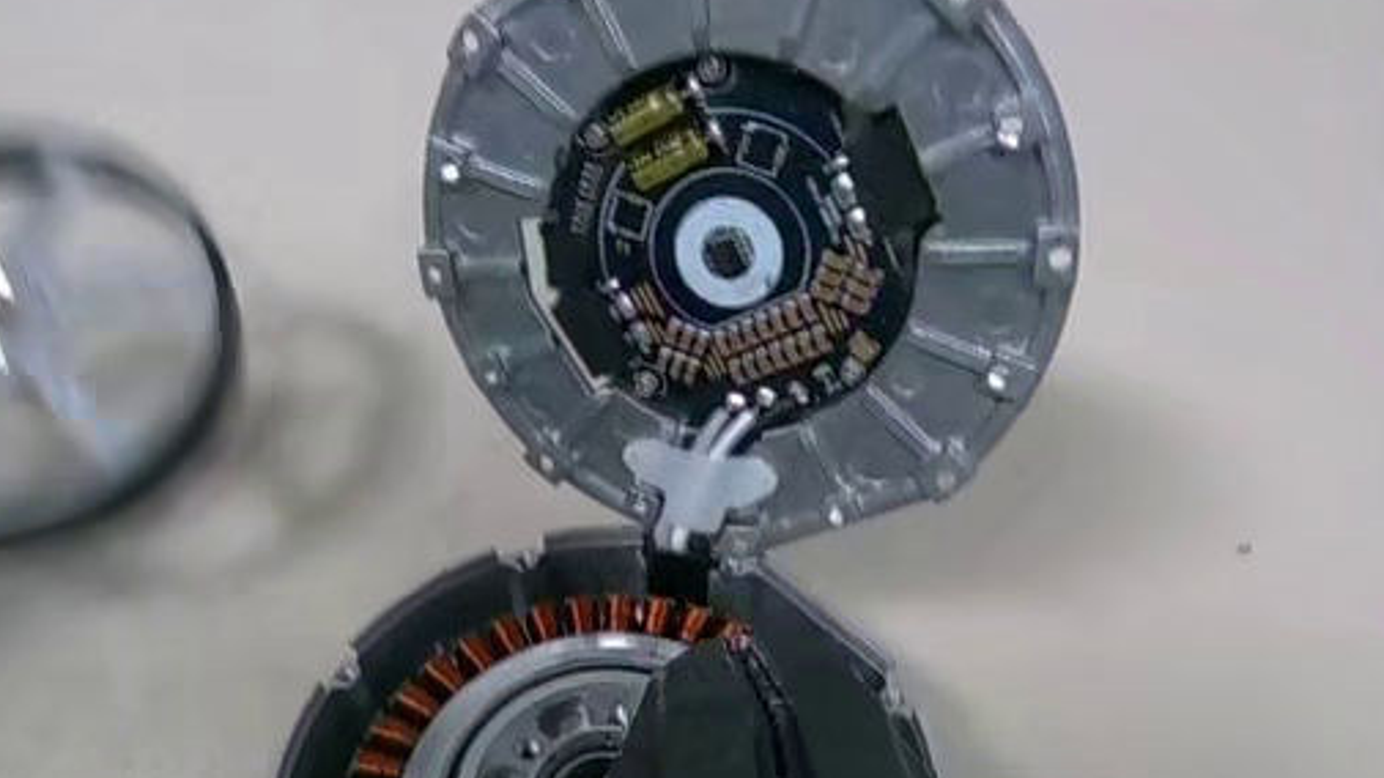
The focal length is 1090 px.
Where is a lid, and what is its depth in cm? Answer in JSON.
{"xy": [752, 247], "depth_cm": 15.1}
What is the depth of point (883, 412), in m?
0.15
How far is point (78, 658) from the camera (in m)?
0.20
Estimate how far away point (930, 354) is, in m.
0.15
